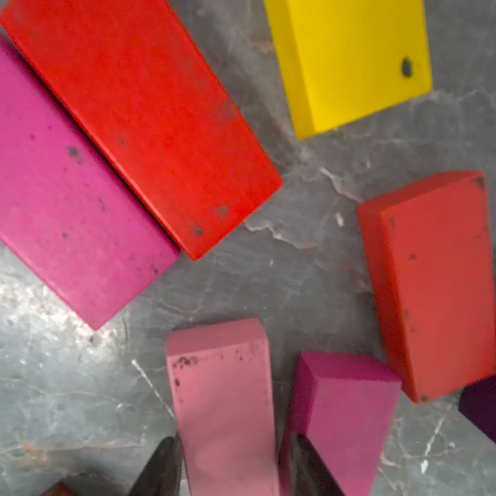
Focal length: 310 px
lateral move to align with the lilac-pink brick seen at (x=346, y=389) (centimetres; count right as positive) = 3.3
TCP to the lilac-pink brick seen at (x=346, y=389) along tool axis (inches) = 0.3
